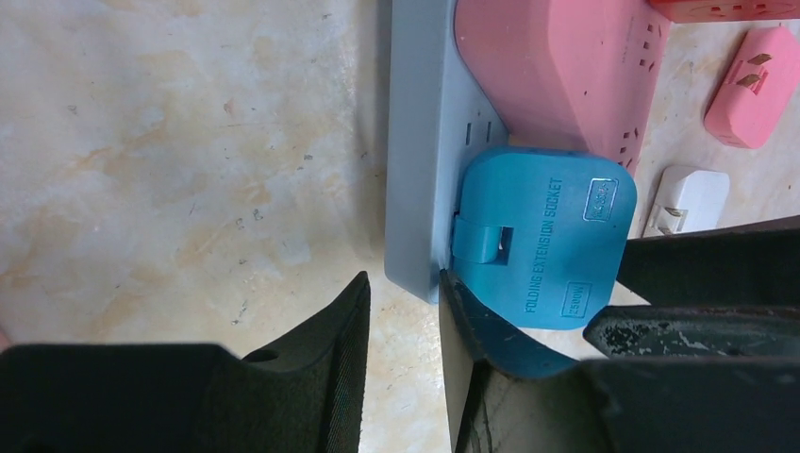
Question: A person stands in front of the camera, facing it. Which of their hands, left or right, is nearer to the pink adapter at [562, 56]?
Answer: Left

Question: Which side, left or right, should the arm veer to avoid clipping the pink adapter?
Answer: Left

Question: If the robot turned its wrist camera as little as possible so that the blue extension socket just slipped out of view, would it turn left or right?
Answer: Left

